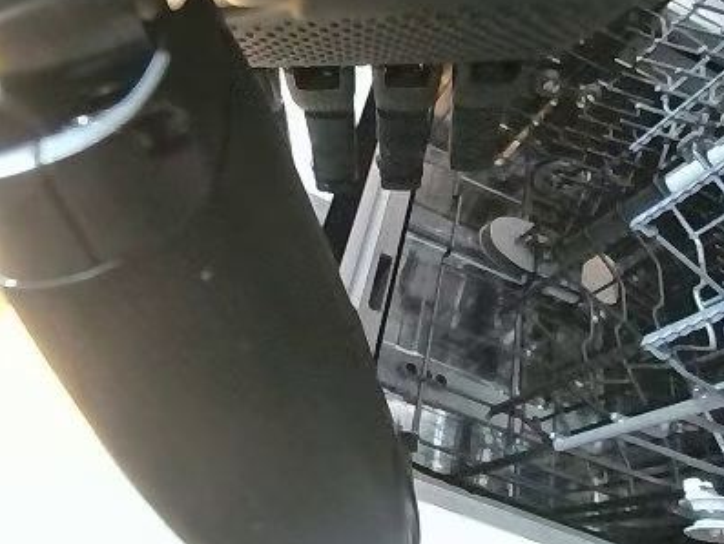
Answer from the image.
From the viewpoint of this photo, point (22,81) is 0.05 m away.
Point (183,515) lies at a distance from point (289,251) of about 0.04 m.
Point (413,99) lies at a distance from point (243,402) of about 0.10 m.
